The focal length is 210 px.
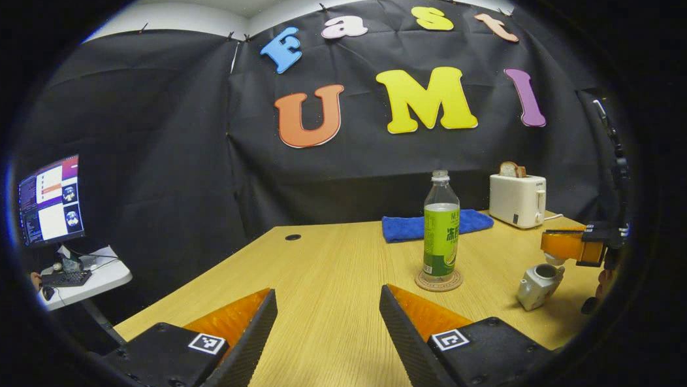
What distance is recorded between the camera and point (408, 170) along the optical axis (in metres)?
0.679

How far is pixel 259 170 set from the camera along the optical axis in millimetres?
808

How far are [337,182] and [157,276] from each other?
0.816 metres

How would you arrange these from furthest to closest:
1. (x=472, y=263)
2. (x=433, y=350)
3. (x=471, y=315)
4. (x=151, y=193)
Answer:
(x=151, y=193)
(x=472, y=263)
(x=471, y=315)
(x=433, y=350)

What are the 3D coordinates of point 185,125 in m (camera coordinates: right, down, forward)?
(-0.650, -0.342, 0.646)

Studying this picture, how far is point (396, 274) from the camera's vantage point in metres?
0.366

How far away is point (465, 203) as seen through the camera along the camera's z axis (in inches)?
26.24

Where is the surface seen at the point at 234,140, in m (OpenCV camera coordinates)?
(-0.471, -0.275, 0.805)

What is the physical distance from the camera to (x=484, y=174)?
2.075 ft

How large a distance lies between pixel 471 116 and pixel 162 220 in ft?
4.008

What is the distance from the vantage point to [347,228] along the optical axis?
0.696 m

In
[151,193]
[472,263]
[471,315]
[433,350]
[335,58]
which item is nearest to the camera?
[433,350]

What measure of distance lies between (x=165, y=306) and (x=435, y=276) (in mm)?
512

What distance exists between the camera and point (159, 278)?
0.492m

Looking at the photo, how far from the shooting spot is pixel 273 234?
0.708 metres

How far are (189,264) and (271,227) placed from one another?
1.319ft

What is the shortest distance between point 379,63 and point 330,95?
252 mm

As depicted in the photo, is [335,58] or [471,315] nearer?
[471,315]

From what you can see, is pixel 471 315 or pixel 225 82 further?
pixel 225 82

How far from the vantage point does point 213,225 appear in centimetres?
72.5

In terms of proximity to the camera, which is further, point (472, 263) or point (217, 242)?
point (217, 242)

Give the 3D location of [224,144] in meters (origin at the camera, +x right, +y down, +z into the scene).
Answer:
(-0.521, -0.258, 0.796)

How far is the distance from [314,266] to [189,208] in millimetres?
587
